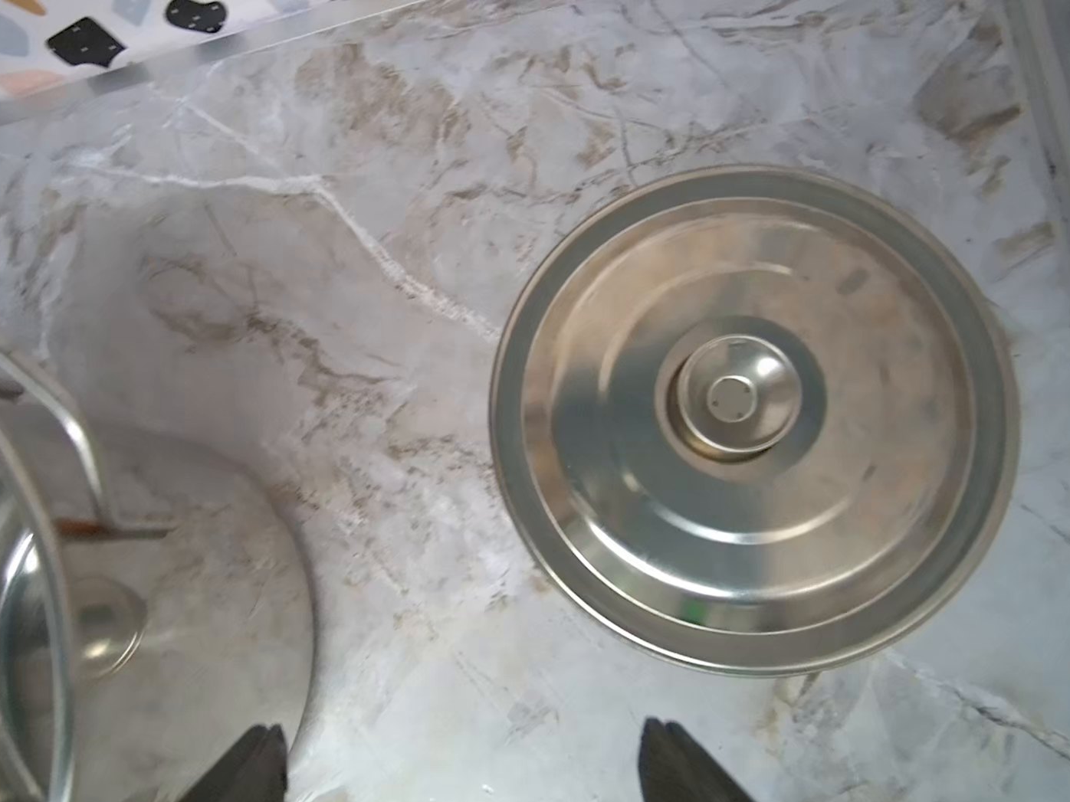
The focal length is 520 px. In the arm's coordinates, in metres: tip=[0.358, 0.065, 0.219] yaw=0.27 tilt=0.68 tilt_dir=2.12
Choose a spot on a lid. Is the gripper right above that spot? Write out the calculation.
Lid: at (752, 410)
Spot straight below the gripper: (550, 622)
Offset right in the image ≈ 0.109 m
Offset up in the image ≈ 0.106 m
Image right, in the arm's axes = (cos(yaw), sin(yaw)) = (cos(0.27), sin(0.27)) = (0.964, 0.267)
Image up, in the arm's axes = (-sin(yaw), cos(yaw)) = (-0.267, 0.964)
Move = offset right * image right + offset up * image up = 0.109 * (0.964, 0.267) + 0.106 * (-0.267, 0.964) = (0.077, 0.131) m
New position = tip + move = (0.358, 0.065) + (0.077, 0.131) = (0.435, 0.196) m
Distance to move = sqrt(0.077^2 + 0.131^2) = 0.152 m
Lined up (within 0.02 m)? 0.152 >= 0.02, so no
